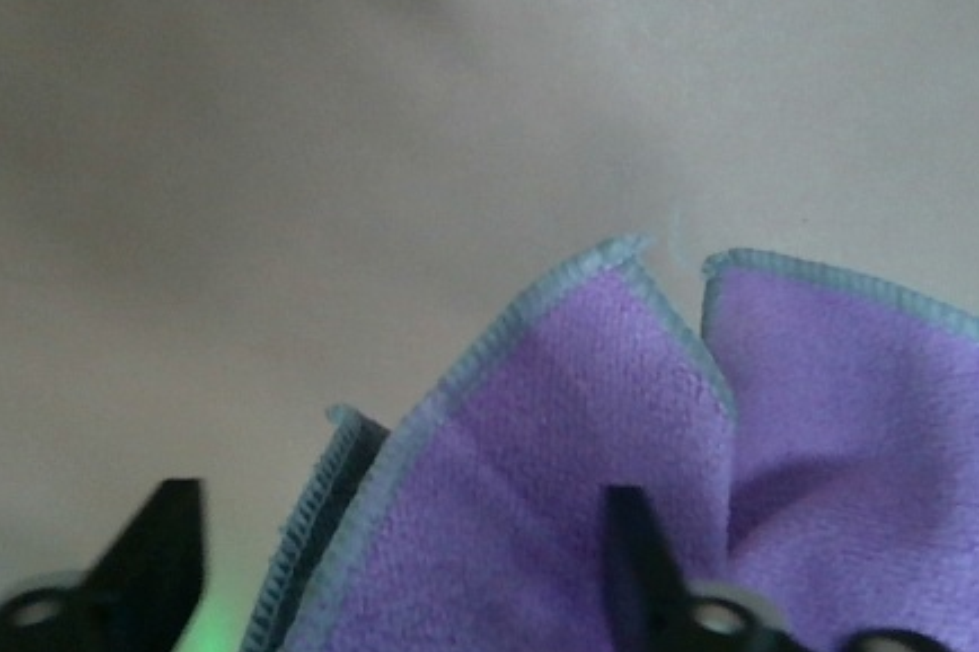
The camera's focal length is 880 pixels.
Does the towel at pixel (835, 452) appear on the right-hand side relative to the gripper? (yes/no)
Yes.

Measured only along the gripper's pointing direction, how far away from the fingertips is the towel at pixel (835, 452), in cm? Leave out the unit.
0.5

